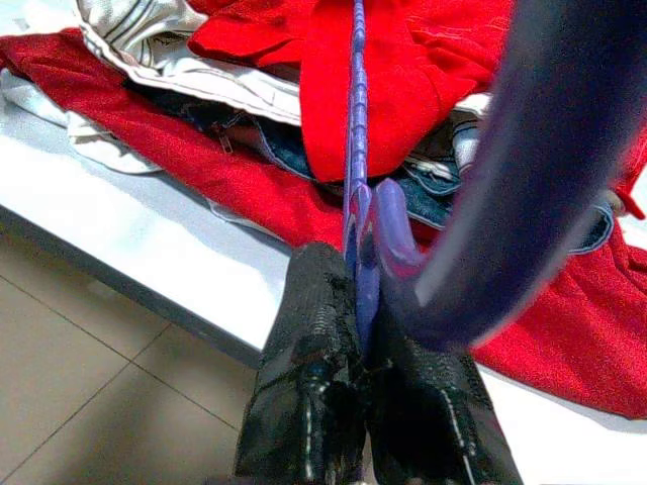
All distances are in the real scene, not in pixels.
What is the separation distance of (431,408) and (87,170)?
24.9cm

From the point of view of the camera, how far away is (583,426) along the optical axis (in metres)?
0.173

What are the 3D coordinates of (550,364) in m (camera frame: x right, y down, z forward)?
(0.103, 0.057, 0.180)

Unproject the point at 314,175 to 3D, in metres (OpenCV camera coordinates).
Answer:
(-0.003, -0.032, 0.206)

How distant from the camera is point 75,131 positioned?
9.62 inches

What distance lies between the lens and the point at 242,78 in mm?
230

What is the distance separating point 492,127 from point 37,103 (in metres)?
0.309

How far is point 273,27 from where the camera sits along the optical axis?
9.90 inches

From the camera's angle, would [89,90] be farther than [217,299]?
Yes

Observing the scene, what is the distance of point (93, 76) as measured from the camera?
0.251 meters

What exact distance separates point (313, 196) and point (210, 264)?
0.064m

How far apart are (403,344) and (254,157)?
0.198m

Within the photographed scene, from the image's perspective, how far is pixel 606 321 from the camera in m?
0.189

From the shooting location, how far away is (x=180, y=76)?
226 millimetres

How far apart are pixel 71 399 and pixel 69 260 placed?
0.749 meters

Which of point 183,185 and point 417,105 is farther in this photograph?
point 183,185

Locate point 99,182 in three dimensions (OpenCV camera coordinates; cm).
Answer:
(-12.9, -3.2, 23.5)

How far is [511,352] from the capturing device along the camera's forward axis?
181mm

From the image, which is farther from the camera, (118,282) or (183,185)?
(183,185)

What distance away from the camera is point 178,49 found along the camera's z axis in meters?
0.245

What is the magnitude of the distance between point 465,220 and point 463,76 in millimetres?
200
